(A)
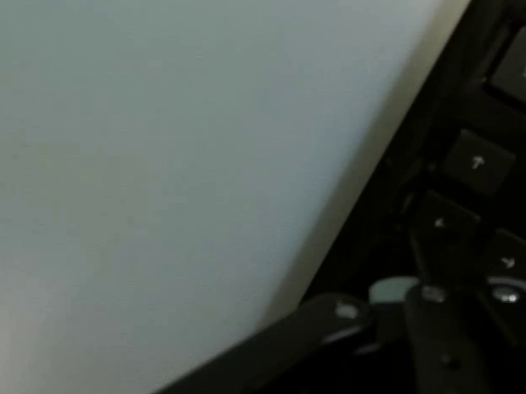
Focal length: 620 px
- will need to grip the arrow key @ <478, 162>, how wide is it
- 0.7 in
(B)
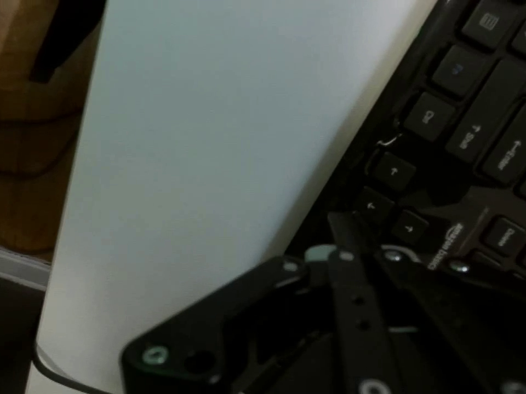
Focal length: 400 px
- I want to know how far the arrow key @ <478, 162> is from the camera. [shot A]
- 6.7 in
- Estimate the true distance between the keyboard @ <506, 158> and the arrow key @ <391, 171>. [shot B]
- 2.0 in
